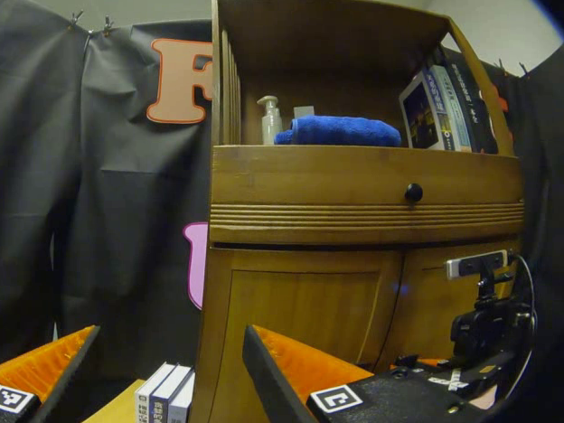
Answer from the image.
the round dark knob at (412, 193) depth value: 37.6 cm
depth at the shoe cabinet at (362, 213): 38.0 cm
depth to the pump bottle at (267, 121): 64.5 cm
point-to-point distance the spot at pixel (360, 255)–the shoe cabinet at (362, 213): 6.2 cm
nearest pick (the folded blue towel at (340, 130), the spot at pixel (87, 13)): The folded blue towel at (340, 130)
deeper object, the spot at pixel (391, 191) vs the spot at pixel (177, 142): The spot at pixel (177, 142)
